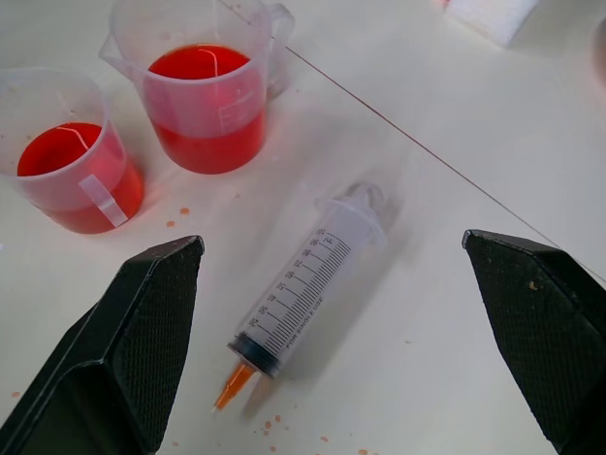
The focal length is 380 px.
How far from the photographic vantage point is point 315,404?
0.246m

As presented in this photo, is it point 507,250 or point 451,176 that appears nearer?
point 507,250

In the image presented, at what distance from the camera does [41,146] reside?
0.807 ft

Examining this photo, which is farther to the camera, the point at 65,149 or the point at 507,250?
the point at 65,149

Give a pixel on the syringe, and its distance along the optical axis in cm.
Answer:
(304, 289), 24.4 cm

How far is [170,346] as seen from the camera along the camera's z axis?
7.5 cm

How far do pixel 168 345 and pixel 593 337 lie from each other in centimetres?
7.3

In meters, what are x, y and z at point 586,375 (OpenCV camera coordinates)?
(0.045, 0.024, 0.062)

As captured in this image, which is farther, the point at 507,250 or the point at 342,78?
the point at 342,78

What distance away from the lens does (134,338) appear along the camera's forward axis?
63 mm

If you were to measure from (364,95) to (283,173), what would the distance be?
0.397ft

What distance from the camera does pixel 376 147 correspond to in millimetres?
341

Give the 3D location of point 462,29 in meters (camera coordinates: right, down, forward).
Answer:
(0.175, -0.216, 0.420)

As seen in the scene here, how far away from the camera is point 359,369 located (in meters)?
0.258

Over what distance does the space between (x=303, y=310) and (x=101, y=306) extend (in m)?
0.184

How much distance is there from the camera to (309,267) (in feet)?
0.824

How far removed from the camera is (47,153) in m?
0.248

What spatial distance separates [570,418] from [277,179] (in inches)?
10.47
